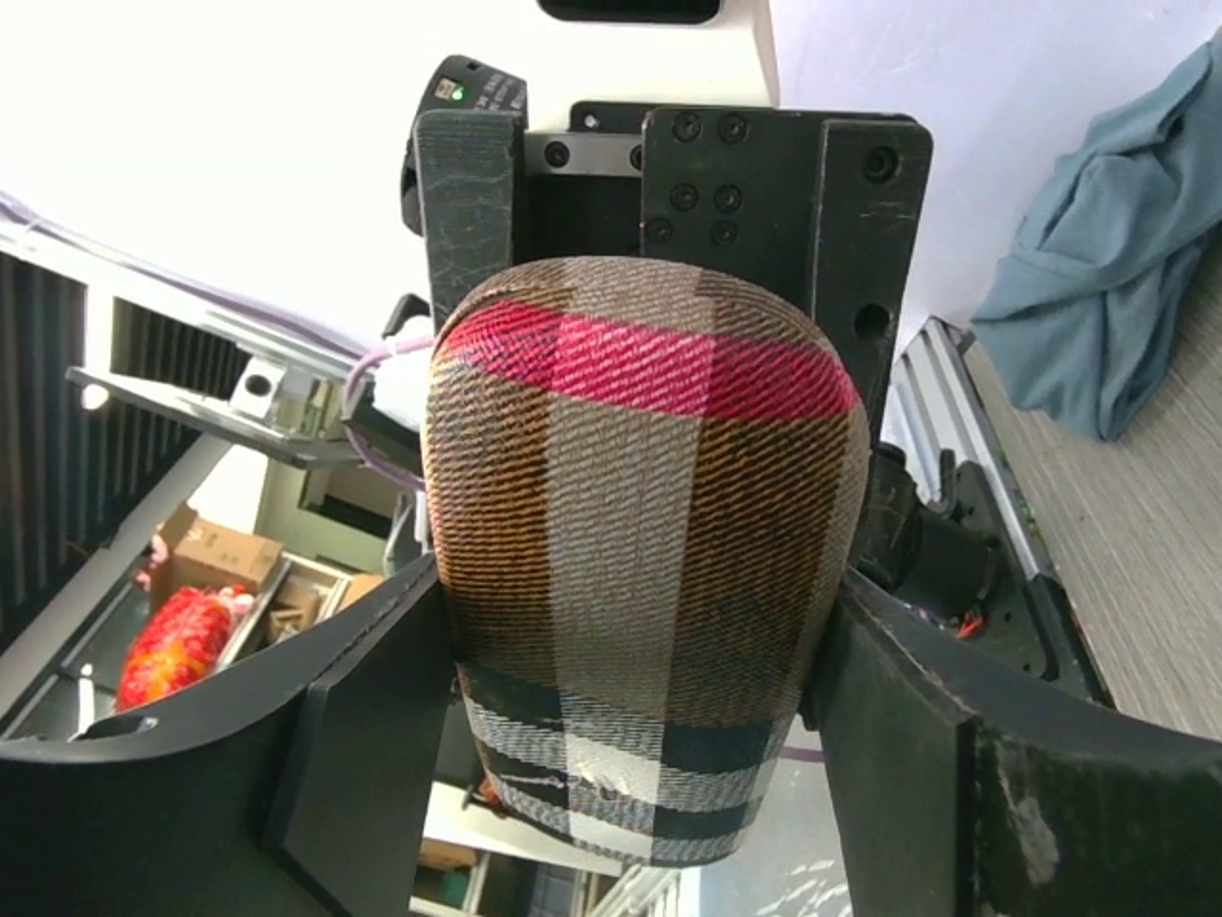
With the gripper opened to 2.2 cm, will the plaid case fit between the fingers? Return a boolean.
Answer:
false
i need the depth for the plaid case
A rough figure will do.
Answer:
Approximately 10 cm.
Please determine how far apart the plaid case at (646, 428) and the blue cloth at (1074, 323) are. A rough figure will do.
Answer:
I'd say 45 cm.
